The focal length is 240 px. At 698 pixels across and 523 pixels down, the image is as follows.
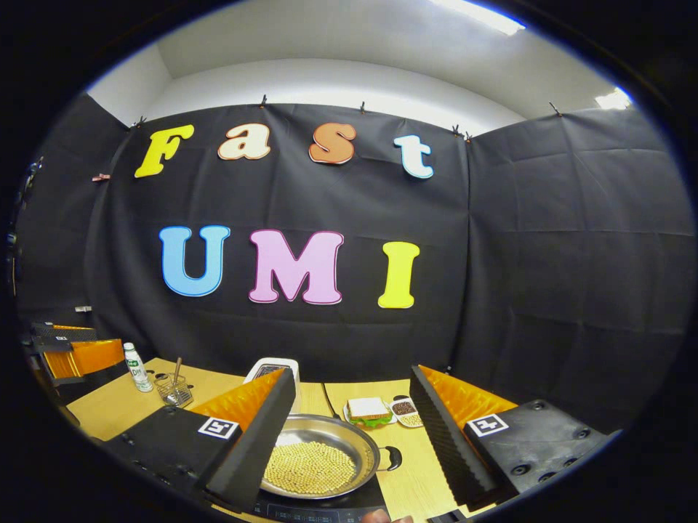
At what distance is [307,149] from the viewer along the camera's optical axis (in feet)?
3.27

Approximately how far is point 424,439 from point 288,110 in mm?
1609

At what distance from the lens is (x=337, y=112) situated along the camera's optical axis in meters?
1.07

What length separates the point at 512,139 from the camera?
886mm

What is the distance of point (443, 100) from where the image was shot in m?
1.43

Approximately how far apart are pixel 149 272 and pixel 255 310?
52.5 cm

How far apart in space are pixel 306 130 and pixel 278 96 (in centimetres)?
44.7

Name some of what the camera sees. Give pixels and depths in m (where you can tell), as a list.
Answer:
- wire basket (174, 391)
- sandwich (368, 410): 0.511 m

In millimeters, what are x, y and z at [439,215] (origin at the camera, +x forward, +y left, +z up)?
(1083, -445, 260)

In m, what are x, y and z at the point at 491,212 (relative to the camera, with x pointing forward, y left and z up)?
(1.001, -0.713, 0.283)

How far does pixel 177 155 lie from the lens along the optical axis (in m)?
0.79

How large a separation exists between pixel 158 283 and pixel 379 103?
5.674 ft

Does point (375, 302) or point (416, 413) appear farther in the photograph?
point (375, 302)

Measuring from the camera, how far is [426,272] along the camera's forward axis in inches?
40.52

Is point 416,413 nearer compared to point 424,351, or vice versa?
point 416,413

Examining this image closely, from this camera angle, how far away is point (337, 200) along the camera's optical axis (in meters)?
0.99

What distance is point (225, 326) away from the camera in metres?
0.85

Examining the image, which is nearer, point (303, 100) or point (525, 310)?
point (525, 310)
